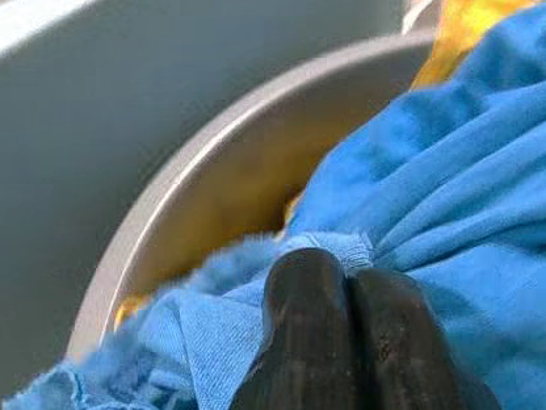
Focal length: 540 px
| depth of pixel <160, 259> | 213 mm |
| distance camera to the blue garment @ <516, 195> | 119 mm |
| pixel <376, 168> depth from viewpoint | 187 mm |
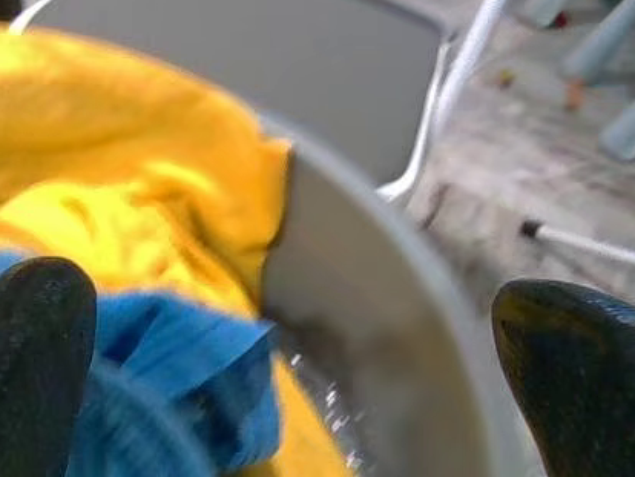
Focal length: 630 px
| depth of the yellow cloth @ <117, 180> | 307 mm |
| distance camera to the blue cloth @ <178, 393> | 157 mm |
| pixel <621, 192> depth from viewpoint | 1361 mm |
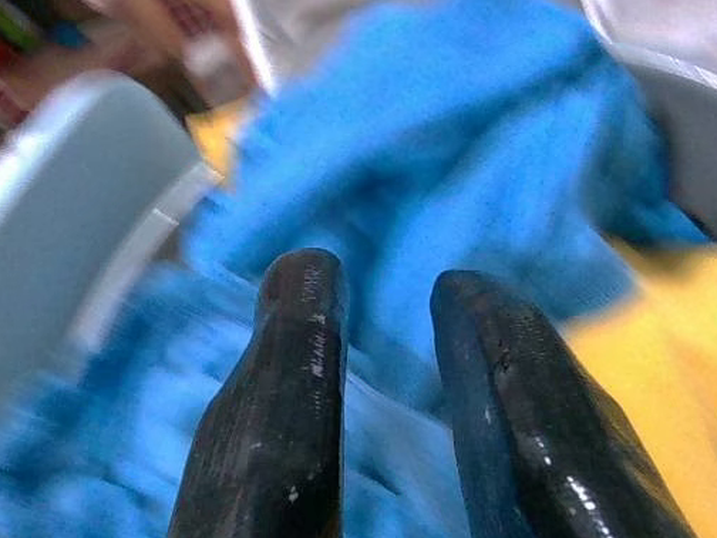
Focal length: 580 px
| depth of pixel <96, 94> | 350 mm |
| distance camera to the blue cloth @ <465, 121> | 166 mm |
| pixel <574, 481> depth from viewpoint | 58 mm |
